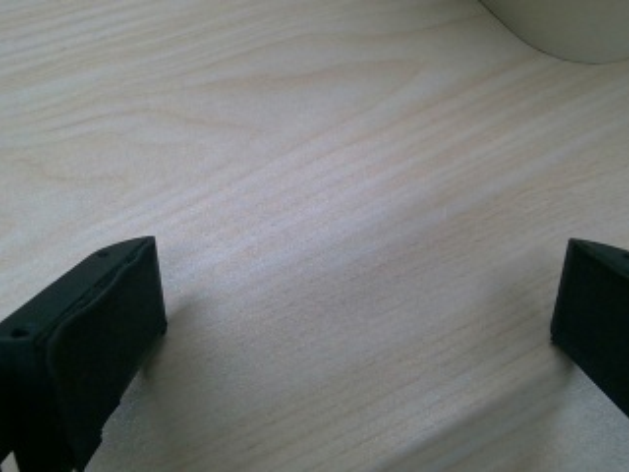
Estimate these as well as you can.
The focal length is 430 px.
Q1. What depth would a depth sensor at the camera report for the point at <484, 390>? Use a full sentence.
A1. The camera sees the point at <484, 390> at a depth of 0.093 metres.

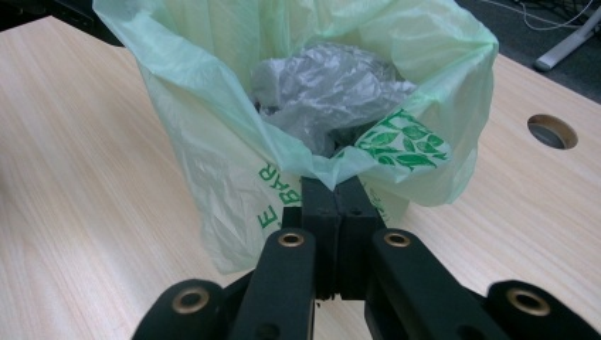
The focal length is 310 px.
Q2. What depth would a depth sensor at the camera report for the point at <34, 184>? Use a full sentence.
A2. The camera sees the point at <34, 184> at a depth of 0.269 metres.

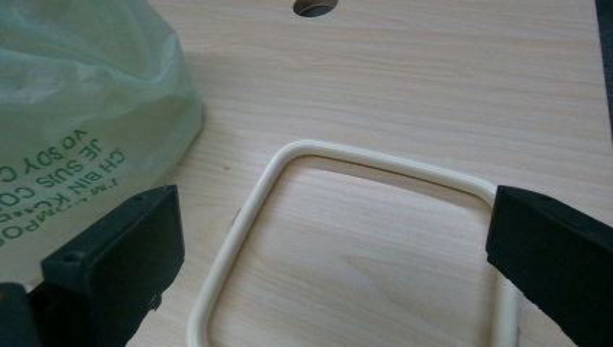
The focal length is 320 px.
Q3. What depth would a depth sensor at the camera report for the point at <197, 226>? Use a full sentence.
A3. The camera sees the point at <197, 226> at a depth of 0.224 metres.

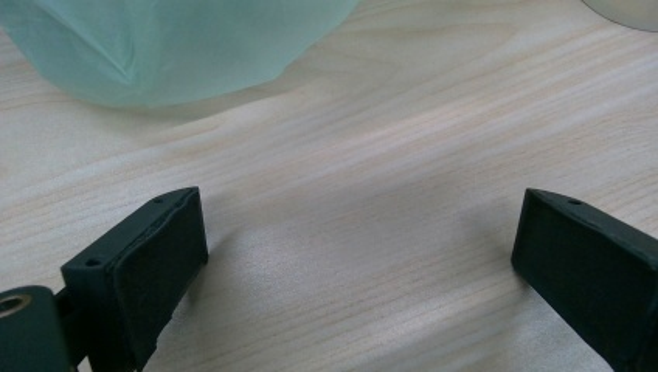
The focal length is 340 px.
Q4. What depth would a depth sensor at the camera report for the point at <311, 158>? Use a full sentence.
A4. The camera sees the point at <311, 158> at a depth of 0.115 metres.

